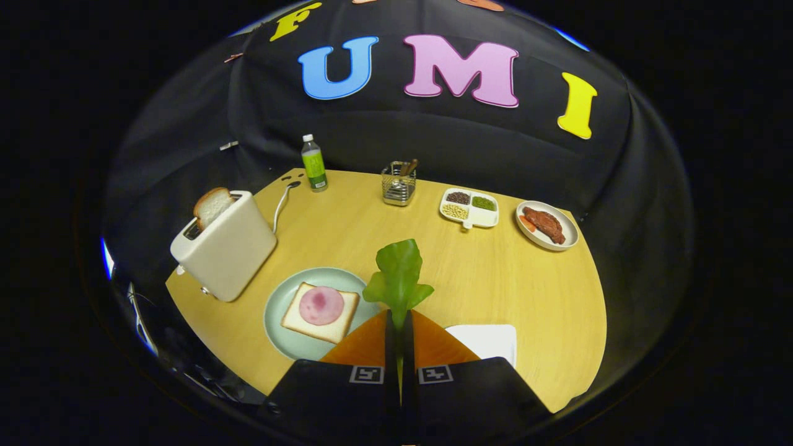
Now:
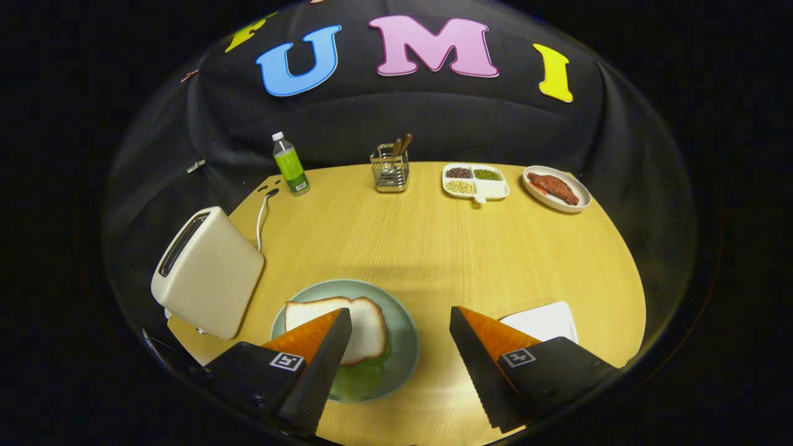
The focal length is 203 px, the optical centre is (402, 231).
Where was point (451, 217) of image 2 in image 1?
[438, 236]
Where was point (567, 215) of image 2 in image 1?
[548, 252]
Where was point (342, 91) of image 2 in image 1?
[371, 103]
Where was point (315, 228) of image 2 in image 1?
[323, 225]
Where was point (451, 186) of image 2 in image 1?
[446, 209]
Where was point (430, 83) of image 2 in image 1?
[451, 108]
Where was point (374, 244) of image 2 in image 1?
[367, 247]
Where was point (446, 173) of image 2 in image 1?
[447, 196]
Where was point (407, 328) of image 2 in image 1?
[370, 319]
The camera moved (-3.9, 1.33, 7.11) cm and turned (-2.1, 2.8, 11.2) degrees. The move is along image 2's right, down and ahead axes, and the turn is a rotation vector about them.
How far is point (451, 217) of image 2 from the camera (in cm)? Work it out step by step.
Same point in image 1: (438, 236)
Lens distortion: small
With the camera's turn undone = (438, 236) rotated by (2.1, -2.8, -11.2) degrees = (427, 223)
Disparity in x = 427 - 451 = -24 px
Pixels from centre = 427 - 402 = 25 px
Depth = (focal length * move right - pixels from centre * move ahead) / disparity = (203 * (-3.9) - 25 * 7.11) / (-24) = (-791.7 - 177.75) / (-24) = -969.45 / (-24) = 40.4 cm
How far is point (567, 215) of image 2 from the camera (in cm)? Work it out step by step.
Same point in image 1: (548, 252)
Lens distortion: too large to triangulate
Depth ~ 35.4 cm
